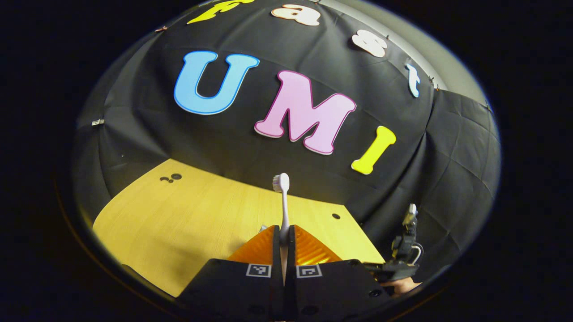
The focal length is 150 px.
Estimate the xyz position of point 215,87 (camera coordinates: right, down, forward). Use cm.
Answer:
(-26.2, -32.4, 41.6)

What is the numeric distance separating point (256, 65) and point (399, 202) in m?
1.171

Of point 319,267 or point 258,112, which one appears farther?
point 258,112

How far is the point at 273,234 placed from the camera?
116 millimetres

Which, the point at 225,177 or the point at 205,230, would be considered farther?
the point at 225,177

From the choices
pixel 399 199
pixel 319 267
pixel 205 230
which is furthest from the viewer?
pixel 399 199

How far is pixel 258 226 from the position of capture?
47.7cm

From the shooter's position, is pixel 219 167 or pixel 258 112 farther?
pixel 219 167

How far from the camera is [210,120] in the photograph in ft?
1.662

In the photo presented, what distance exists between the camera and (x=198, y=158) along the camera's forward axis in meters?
0.609

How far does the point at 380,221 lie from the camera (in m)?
0.769

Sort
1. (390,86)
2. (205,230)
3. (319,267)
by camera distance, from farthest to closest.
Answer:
1. (390,86)
2. (205,230)
3. (319,267)

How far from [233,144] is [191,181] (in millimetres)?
281

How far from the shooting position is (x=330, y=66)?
426 mm

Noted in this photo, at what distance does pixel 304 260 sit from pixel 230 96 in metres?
0.563

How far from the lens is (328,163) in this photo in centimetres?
64.7

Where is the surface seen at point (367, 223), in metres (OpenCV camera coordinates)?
(0.597, 0.492, 0.848)

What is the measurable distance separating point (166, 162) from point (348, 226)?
1.044m

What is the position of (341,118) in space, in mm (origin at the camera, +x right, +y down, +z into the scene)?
(233, -219, 539)

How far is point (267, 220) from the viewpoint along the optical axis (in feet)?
1.732

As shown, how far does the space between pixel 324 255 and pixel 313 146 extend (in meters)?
0.545

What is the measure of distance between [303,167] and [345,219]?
1.366ft

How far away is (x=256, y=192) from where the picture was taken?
0.689 m
